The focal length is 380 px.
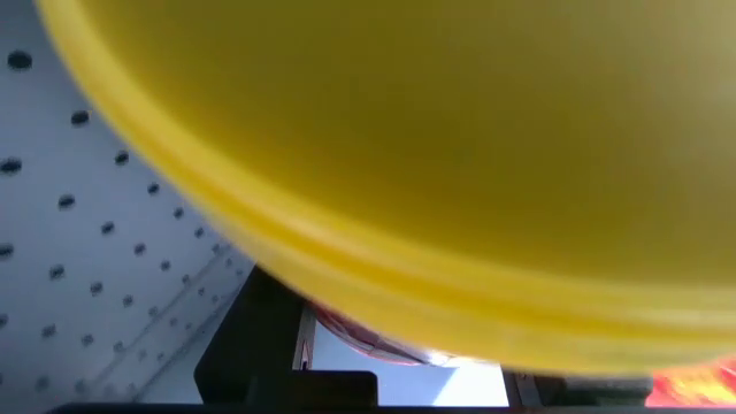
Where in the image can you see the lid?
(460, 138)

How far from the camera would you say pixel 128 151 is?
15.2cm

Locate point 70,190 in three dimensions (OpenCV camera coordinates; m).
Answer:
(-0.111, -0.008, 0.140)

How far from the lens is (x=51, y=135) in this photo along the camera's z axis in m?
0.12

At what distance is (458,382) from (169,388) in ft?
0.65

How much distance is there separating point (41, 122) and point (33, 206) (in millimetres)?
32

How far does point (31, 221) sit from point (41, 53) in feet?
0.20

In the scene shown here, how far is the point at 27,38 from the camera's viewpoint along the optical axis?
106 mm

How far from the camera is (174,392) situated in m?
0.26

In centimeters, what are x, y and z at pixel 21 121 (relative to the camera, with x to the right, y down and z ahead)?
(-10.7, -2.8, 11.6)

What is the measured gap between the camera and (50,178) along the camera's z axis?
132 mm

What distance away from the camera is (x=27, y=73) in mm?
111

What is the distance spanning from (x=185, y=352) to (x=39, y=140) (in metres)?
0.19

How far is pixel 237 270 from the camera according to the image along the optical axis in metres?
0.28

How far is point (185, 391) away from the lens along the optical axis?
10.06 inches
